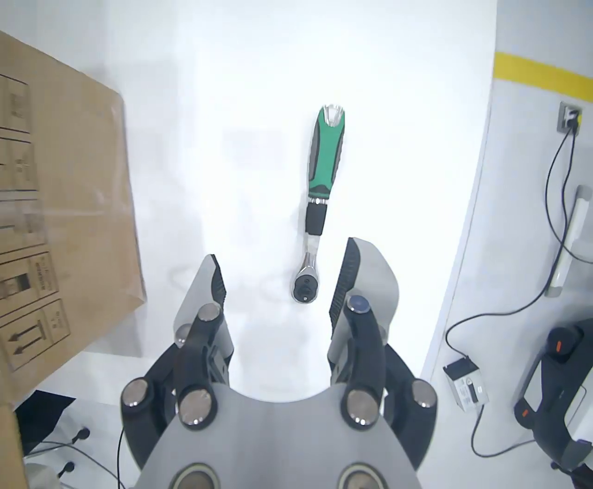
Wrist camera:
- Say the depth of the ratchet wrench near (320, 198). I need it in meters. Number only.
= 0.229
- How far off is the spot at (438, 297) from whoever took this picture (meters)? Number only.
= 0.278
- Would you say the spot at (97, 322) sits under 0.3 m away from the camera? Write 1 for yes and 0 for no.
= 1
- From where this photo was taken, how far away is the spot at (413, 186) (meters)? Number only.
= 0.245
